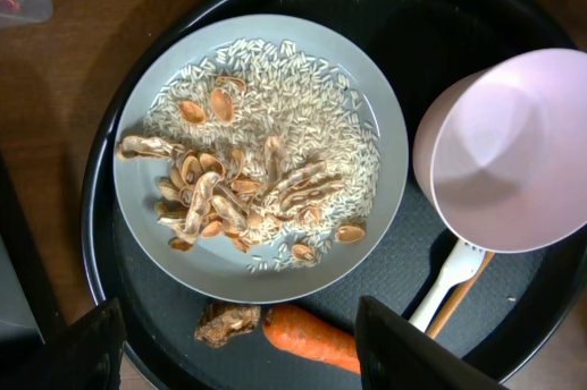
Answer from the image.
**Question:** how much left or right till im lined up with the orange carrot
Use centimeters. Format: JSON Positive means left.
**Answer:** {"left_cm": -4.1}

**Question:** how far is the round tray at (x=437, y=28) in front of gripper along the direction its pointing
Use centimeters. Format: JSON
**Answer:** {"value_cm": 18.6}

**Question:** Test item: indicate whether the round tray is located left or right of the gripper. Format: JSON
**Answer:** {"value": "right"}

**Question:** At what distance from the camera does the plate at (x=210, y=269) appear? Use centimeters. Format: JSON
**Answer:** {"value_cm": 26.4}

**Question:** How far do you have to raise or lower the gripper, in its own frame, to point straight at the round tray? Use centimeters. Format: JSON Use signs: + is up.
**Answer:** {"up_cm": 6.0}

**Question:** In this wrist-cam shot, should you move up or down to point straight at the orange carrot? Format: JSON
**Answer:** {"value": "down"}

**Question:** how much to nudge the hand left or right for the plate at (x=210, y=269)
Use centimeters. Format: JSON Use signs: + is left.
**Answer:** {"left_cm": 2.2}

